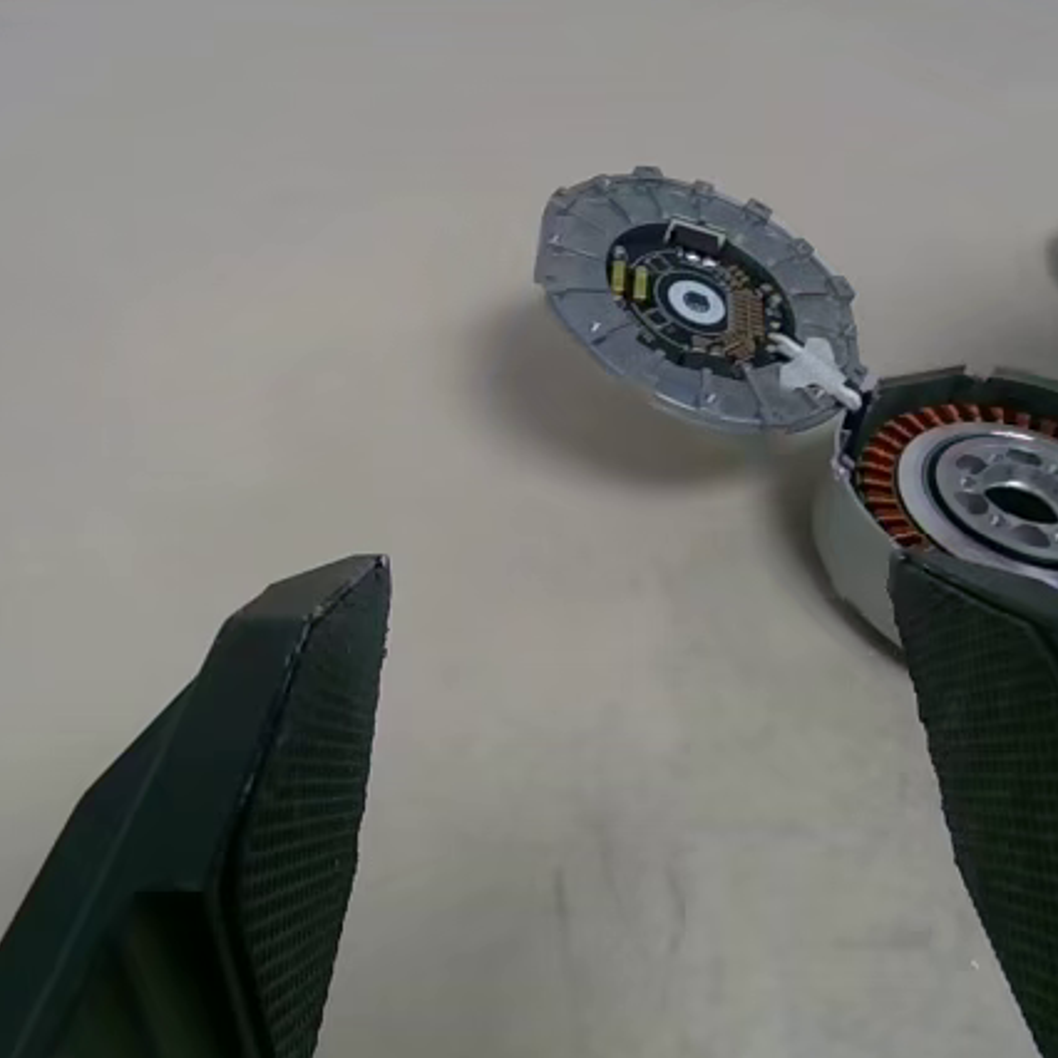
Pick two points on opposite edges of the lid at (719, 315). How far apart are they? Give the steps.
Actual size ≈ 9.0 cm
Edges: (571, 186), (833, 415)
Size in pixels = √((833 - 571)² + (415 - 186)²) = 348 px
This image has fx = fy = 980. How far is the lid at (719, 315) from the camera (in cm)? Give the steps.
Distance from the camera = focal length × actual size / size in pixels = 980 × 9.0 / 348 = 25.3 cm
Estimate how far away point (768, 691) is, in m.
0.202
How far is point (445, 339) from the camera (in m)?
0.273
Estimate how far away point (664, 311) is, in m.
0.240
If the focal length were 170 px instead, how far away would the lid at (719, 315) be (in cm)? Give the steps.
Distance from the camera = focal length × actual size / size in pixels = 170 × 9.0 / 348 = 4.4 cm
